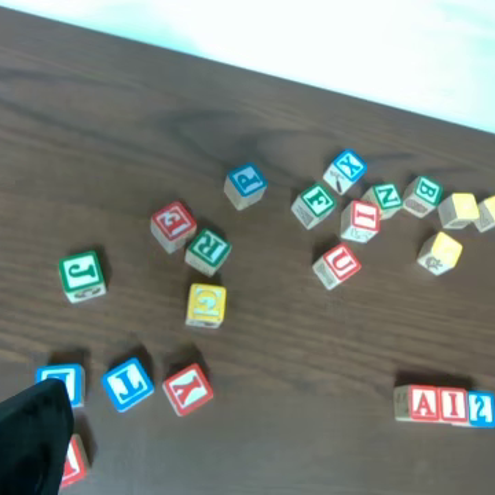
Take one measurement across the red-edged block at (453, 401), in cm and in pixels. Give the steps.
Real size ≈ 3.0 cm
Opposite edges: (453, 388), (453, 422)
Apparent size = 422 - 388 = 34 px
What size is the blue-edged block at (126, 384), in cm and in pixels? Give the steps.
Real size ≈ 3.0 cm
Opposite edges: (117, 367), (137, 402)
Apparent size = √((137 - 117)² + (402 - 367)²) = 40 px
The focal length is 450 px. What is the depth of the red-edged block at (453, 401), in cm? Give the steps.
Depth = focal length · real size / apparent size = 450 · 3.0 / 34 = 39.7 cm
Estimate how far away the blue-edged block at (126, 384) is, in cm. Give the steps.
Depth = focal length · real size / apparent size = 450 · 3.0 / 40 = 33.8 cm
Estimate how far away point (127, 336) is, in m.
0.382
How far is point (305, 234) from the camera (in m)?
0.463
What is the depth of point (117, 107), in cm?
45.6
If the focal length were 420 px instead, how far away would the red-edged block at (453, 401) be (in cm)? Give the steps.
Depth = focal length · real size / apparent size = 420 · 3.0 / 34 = 37.1 cm
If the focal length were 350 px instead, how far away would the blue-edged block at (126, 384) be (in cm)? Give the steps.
Depth = focal length · real size / apparent size = 350 · 3.0 / 40 = 26.2 cm
